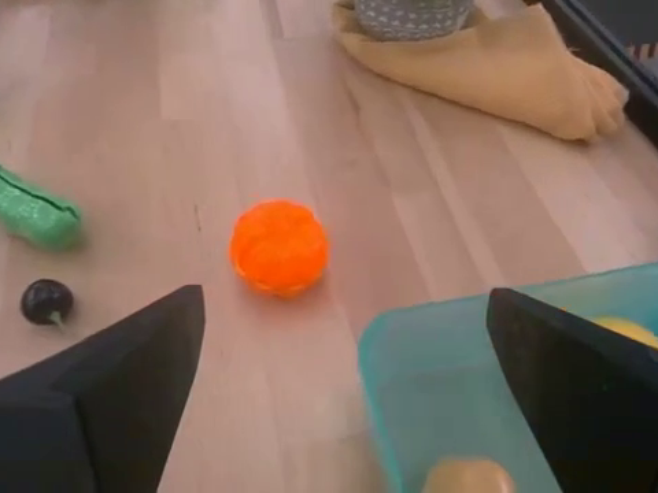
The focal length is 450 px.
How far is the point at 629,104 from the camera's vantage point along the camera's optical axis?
0.328 metres

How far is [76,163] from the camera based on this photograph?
29.4 centimetres

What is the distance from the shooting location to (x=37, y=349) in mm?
225

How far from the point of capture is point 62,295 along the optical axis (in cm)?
22.4

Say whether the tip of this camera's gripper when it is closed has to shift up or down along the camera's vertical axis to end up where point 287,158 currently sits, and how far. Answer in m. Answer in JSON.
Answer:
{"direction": "up", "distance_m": 0.078}

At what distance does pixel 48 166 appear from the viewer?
0.292 meters

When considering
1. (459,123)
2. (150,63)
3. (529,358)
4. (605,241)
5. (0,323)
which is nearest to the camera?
(529,358)

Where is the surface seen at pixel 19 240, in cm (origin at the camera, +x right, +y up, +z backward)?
(-19.0, 0.4, -26.0)

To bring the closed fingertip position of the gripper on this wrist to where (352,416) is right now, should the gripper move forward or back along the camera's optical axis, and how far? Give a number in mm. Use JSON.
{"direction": "forward", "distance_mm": 107}

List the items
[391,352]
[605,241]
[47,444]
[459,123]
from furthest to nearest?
[459,123] > [605,241] > [391,352] > [47,444]

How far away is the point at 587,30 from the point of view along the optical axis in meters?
0.360

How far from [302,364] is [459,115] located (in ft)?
0.712

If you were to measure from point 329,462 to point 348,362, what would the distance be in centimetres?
4.9

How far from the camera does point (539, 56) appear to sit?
0.318 m

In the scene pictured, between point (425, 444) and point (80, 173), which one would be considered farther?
point (80, 173)

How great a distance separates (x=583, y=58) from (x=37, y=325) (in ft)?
1.393

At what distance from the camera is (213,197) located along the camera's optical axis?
282mm

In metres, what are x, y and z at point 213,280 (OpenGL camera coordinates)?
(-0.066, -0.019, -0.251)

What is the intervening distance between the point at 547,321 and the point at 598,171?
0.860 ft

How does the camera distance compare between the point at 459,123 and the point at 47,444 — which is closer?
the point at 47,444

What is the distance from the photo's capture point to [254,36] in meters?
0.378

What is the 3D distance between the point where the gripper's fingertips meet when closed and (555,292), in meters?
0.117

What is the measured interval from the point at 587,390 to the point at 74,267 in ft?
0.851

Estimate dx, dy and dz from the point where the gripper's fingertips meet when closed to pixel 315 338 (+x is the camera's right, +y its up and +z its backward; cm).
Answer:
(-1.1, -3.2, -12.7)

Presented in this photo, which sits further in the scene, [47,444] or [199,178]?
[199,178]

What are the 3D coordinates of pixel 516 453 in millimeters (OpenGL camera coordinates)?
(85, -95, -207)

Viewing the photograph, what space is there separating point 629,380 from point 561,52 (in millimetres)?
311
